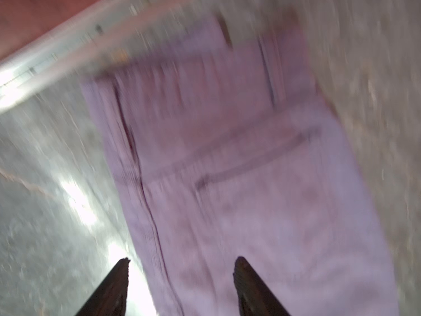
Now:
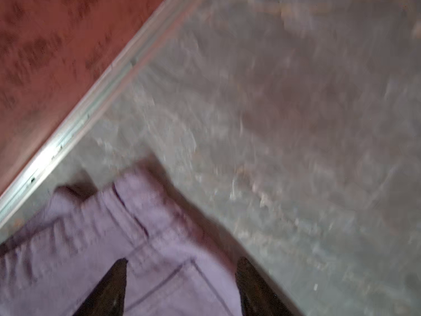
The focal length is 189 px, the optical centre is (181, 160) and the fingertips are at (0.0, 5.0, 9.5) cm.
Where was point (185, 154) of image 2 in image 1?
[327, 36]
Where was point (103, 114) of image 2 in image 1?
out of view
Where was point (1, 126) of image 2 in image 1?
out of view
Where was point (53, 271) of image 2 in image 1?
[201, 102]
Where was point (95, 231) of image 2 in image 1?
[245, 76]
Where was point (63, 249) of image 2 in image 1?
[212, 84]
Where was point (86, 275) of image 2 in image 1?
[230, 116]
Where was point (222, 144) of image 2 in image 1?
[359, 38]
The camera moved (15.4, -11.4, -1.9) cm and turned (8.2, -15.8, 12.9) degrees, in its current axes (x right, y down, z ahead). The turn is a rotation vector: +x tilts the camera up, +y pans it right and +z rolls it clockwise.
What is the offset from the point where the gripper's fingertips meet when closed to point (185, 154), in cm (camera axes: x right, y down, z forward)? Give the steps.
Match in image 1: (327, 36)
Lens distortion: small
With the camera's turn undone = (327, 36) rotated by (-8.2, 15.8, -12.9) degrees = (372, 6)
Parallax in x = 372 − 185 = 187 px
Pixels from centre = 372 − 181 = 191 px
Depth = (focal length × move right − pixels from centre × move ahead) / parallax = (189 × 15.4 − 191 × (-1.9)) / 187 = (2910.6 − (-362.9)) / 187 = 3273.5 / 187 = 17.5 cm
Right of the camera = (x − centre x) × depth / focal length = (185 − 181) × 17.5 / 189 = 0.4 cm
Down from the camera = (y − centre y) × depth / focal length = (154 − 160) × 17.5 / 189 = -0.6 cm
From the fingertips = (right, down, depth) − fingertips = (0.4, -0.6, 17.5) − (0.0, 5.0, 9.5) = (0.4, -5.6, 8.0) cm
Would the fingertips close on that exact spot? no
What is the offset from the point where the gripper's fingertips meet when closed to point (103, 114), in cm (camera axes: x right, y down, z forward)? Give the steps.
Match in image 1: out of view, so can't triangulate
Depth by eye ≈ 18.5 cm
Right of the camera ≈ -7.6 cm
Down from the camera ≈ -4.2 cm
From the fingertips = (right, down, depth) − fingertips = (-7.6, -4.2, 18.5) − (0.0, 5.0, 9.5) = (-7.6, -9.2, 9.0) cm
Would the fingertips close on that exact spot? no
